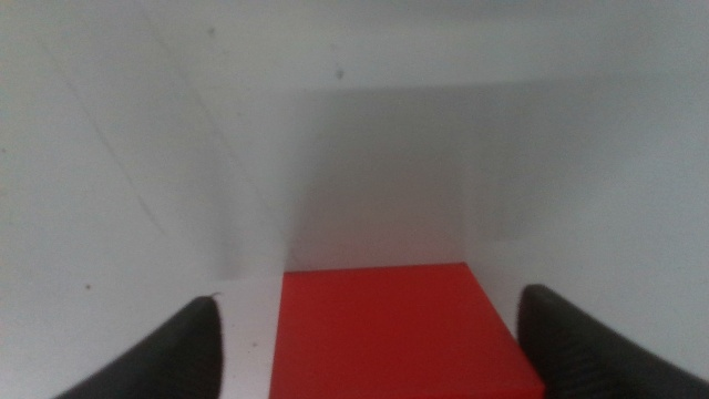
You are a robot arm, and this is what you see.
[request] please estimate depth for the red cube at pixel (399, 334)
[m]
[reply] Roughly 0.114 m.
[request] camera to point (202, 16) distance pls
[m]
[reply] Roughly 0.116 m.
[request] Can you tell how far point (79, 181) is from the camera (m)?
[reply] 0.125 m from the camera.
[request] How far is the red cube at pixel (399, 334) from point (346, 259) (m)?
[reply] I'd say 0.032 m.
[request] Estimate the camera's range to point (530, 239). [m]
[reply] Maybe 0.144 m.
